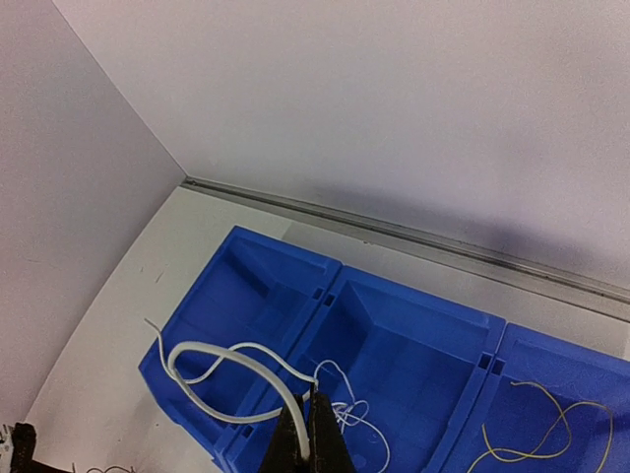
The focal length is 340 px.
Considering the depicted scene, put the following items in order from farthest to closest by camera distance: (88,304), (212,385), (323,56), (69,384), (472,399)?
(88,304)
(69,384)
(212,385)
(323,56)
(472,399)

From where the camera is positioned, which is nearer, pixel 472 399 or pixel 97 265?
pixel 472 399

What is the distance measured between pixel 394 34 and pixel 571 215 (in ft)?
0.81

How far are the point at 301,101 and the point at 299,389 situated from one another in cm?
30.2

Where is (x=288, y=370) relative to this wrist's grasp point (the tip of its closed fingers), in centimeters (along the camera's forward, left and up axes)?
(17.5, 1.5, -5.9)

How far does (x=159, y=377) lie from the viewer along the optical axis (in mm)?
341

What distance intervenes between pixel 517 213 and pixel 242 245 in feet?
1.05

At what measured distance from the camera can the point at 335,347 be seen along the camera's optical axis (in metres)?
0.32

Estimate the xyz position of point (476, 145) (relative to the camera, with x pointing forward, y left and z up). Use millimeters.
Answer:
(285, -159, 86)

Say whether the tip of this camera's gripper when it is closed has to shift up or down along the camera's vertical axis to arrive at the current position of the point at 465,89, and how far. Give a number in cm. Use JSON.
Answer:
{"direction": "up", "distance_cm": 17.6}

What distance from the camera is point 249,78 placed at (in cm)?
37.3

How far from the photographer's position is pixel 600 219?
0.25 metres

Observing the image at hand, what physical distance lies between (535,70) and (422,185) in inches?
7.87

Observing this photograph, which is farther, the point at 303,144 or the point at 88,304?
the point at 88,304

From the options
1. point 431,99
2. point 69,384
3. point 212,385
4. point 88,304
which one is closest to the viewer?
point 431,99

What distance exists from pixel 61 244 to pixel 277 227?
1.435 feet

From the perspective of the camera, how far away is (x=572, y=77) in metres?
0.17

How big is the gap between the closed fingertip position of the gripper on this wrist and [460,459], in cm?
17.0

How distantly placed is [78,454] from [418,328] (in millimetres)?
580

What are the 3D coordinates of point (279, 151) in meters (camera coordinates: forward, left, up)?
(0.480, 0.042, 0.124)

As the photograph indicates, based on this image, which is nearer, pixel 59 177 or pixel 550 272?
pixel 550 272

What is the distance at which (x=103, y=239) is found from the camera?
0.62m

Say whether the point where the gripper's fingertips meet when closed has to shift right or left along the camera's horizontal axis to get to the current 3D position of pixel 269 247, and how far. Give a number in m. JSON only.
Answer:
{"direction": "left", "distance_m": 0.041}

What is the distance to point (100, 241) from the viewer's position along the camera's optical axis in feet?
2.03

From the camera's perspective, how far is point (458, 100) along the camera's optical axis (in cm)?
25.7

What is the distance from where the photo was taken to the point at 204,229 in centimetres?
59.7

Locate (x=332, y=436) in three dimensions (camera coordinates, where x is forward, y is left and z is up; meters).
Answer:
(0.069, -0.006, -0.046)
